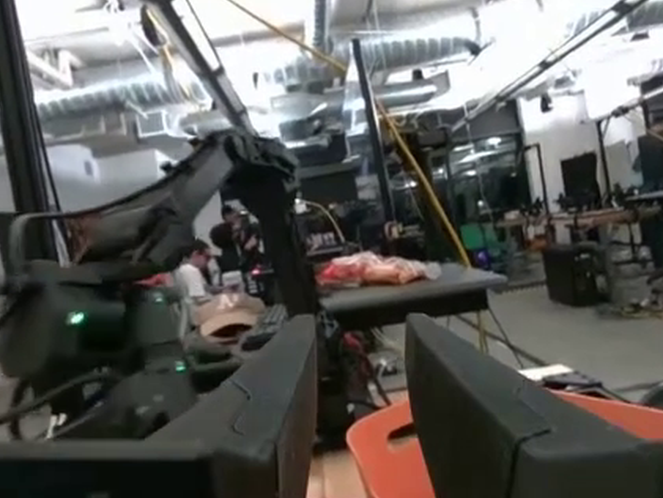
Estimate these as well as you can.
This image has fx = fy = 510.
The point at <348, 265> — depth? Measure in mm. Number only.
1285
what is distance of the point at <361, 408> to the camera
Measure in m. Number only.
0.740
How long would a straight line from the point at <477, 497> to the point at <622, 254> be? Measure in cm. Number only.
543.2
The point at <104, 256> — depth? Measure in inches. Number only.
16.2
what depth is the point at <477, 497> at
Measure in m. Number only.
0.070
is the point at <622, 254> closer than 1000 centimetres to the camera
yes
